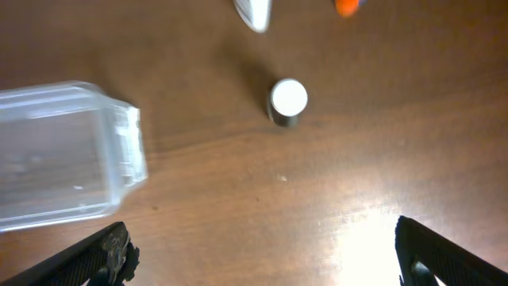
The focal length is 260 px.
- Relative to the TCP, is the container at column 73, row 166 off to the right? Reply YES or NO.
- NO.
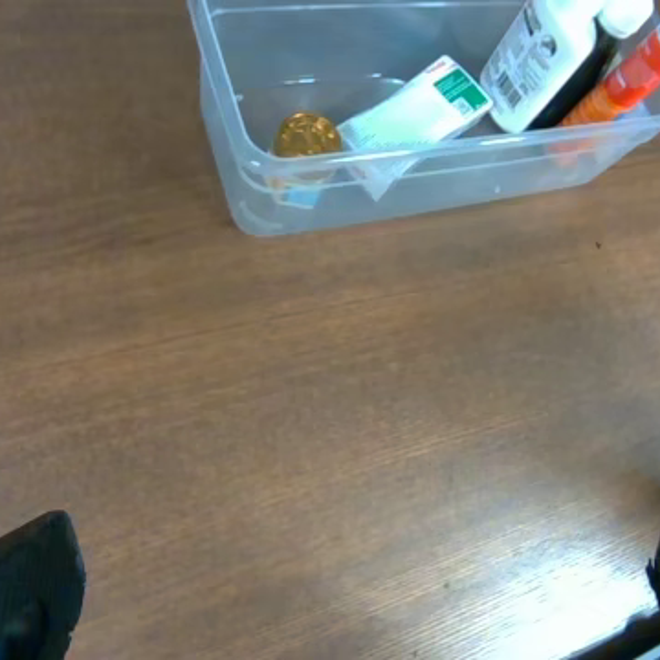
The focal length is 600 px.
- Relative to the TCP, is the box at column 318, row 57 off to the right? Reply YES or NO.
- NO.
